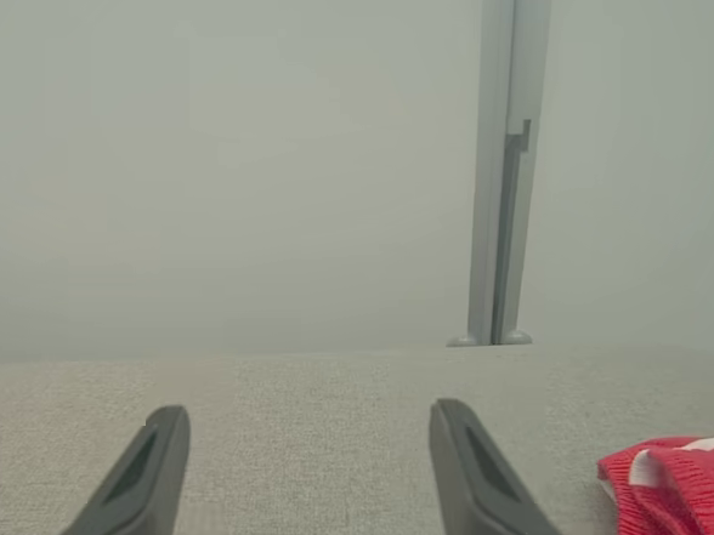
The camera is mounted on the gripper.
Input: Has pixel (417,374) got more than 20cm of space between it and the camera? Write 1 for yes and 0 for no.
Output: 1
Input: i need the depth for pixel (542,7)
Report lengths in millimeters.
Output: about 674mm
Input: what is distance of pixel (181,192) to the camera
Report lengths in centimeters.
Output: about 72.0cm
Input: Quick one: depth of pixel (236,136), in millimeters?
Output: about 702mm
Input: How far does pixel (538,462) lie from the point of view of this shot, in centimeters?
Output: about 32.6cm
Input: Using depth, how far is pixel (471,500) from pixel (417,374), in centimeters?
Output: about 34.3cm
